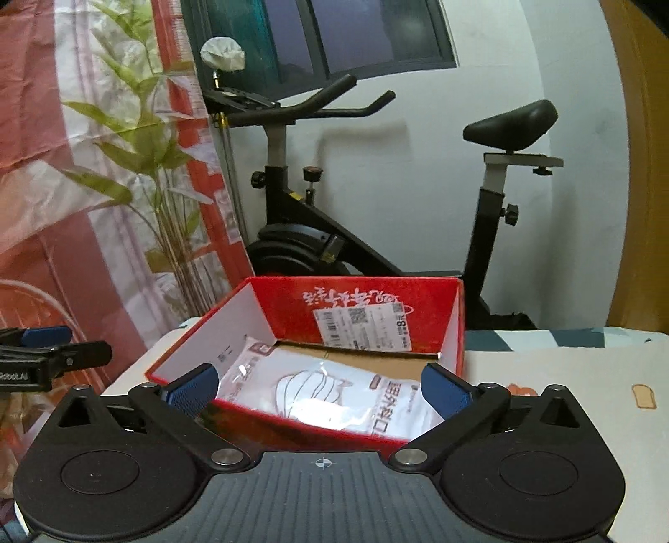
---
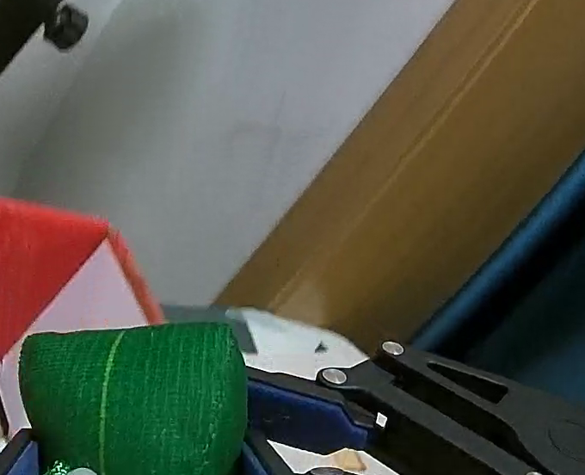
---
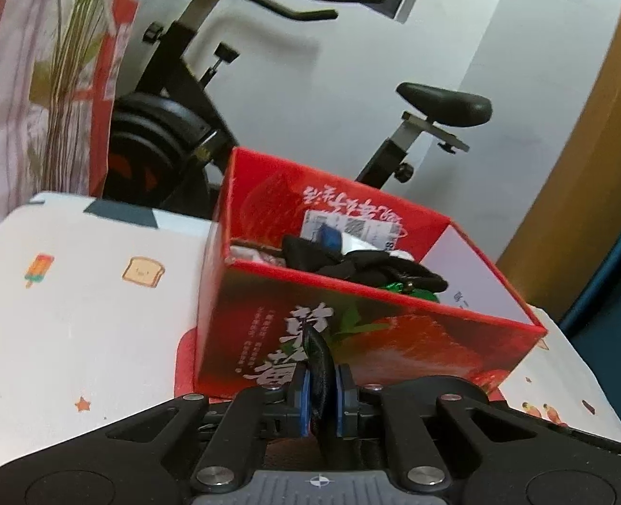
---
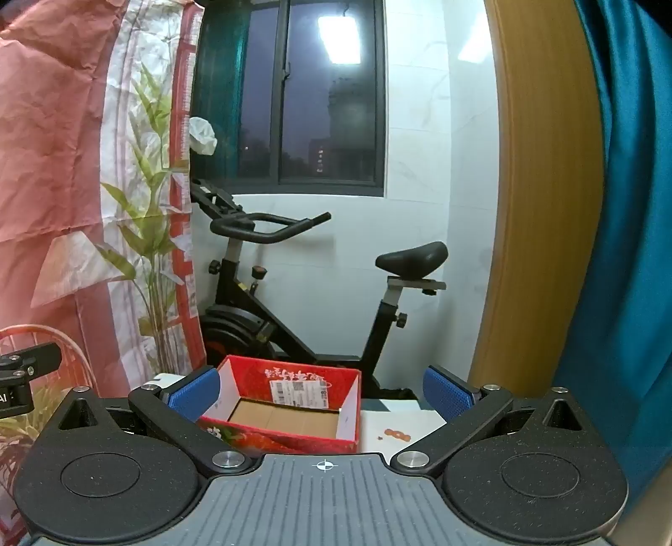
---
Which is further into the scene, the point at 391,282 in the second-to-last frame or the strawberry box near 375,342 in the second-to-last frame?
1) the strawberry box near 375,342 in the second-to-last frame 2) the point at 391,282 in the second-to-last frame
2
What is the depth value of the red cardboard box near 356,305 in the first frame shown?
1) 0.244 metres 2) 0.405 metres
2
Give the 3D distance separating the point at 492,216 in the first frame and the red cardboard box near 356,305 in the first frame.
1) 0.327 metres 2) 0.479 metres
2
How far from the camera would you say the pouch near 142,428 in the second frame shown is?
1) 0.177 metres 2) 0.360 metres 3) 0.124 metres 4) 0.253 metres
3
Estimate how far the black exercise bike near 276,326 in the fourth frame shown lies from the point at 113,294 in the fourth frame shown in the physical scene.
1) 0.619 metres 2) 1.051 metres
1
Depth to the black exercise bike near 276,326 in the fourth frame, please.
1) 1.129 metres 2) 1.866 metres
1
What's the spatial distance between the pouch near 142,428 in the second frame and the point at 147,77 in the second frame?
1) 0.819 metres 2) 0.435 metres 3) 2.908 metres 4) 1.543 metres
1
